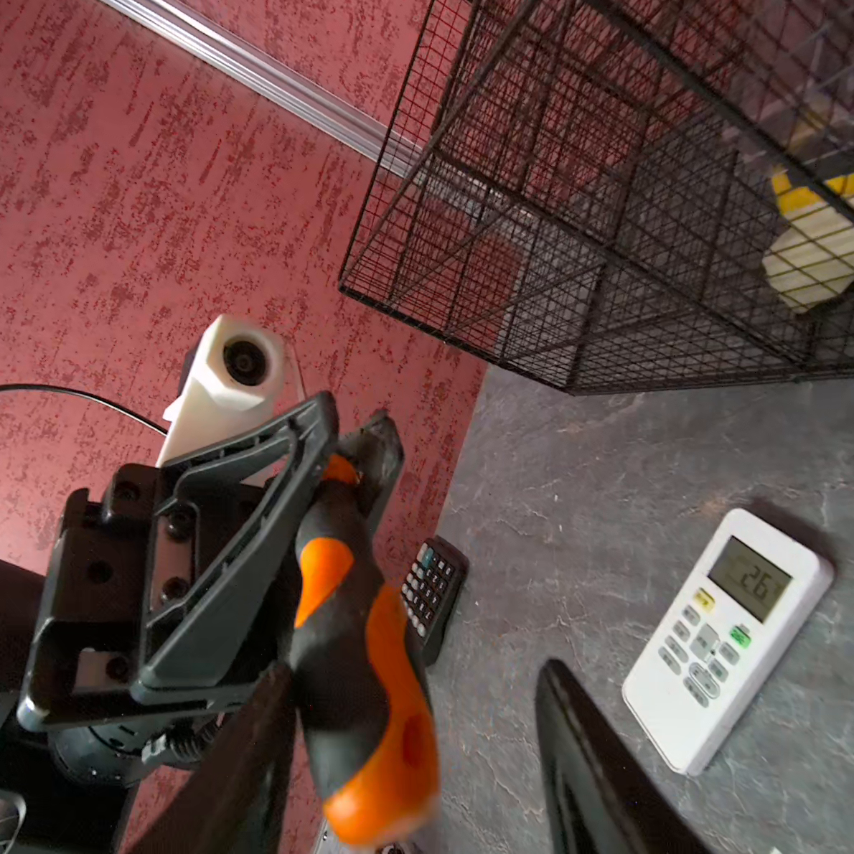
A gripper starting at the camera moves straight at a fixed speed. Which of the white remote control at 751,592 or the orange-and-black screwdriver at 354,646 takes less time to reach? The orange-and-black screwdriver.
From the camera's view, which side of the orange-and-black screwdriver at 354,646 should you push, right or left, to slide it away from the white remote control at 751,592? Right.
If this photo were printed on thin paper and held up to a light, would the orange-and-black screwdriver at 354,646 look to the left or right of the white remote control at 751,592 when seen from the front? Left.
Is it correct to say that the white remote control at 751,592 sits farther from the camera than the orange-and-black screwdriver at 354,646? Yes.
